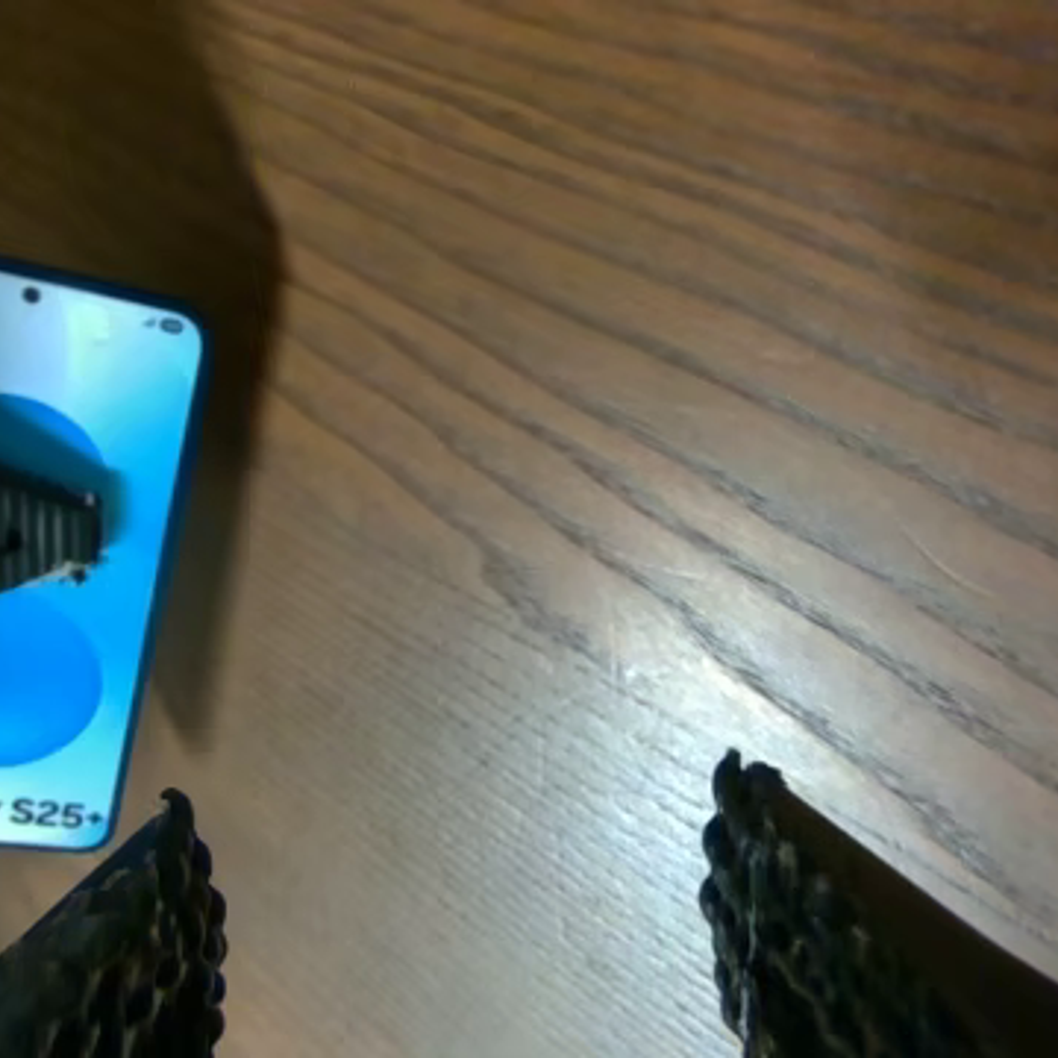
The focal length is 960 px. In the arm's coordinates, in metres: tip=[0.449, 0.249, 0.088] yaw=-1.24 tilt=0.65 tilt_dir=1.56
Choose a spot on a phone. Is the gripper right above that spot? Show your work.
Phone: at (36, 362)
Where the gripper would land: (740, 626)
Gap right in the picture ≈ -0.138 m
Gap up in the picture ≈ 0.043 m
Picture right, in the arm's axes = (cos(yaw), sin(yaw)) = (cos(-1.24), sin(-1.24)) = (0.325, -0.946)
Picture up, in the arm's axes = (-sin(yaw), cos(yaw)) = (0.946, 0.325)
Move = gap right * picture right + gap up * picture up = -0.138 * (0.325, -0.946) + 0.043 * (0.946, 0.325) = (-0.004, 0.145) m
Goal = tip + move = (0.449, 0.249) + (-0.004, 0.145) = (0.445, 0.394) m
Distance to move = sqrt((-0.004)^2 + 0.145^2) = 0.145 m
Lined up (within 0.02 m)? 0.145 >= 0.02, so no
